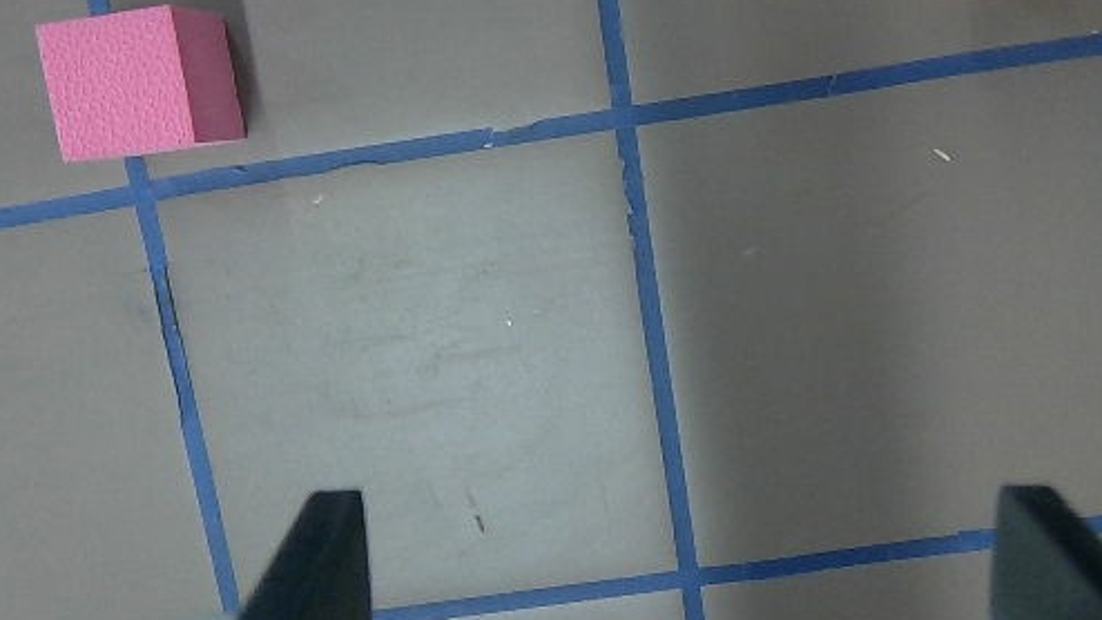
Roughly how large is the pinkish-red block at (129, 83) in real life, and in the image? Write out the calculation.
True span: about 7.8 cm
Endpoints: (49, 97), (230, 67)
Span in the image = sqrt((230 - 49)^2 + (97 - 67)^2) = 183 px
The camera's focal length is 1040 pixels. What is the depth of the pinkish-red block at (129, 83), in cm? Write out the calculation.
Depth = focal length * true span / span in the image = 1040 * 7.8 / 183 = 44.3 cm
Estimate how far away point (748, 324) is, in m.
0.517
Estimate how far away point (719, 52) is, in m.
0.495
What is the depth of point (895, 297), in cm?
51.2
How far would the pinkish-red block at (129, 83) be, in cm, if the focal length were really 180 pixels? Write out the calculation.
Depth = focal length * true span / span in the image = 180 * 7.8 / 183 = 7.7 cm
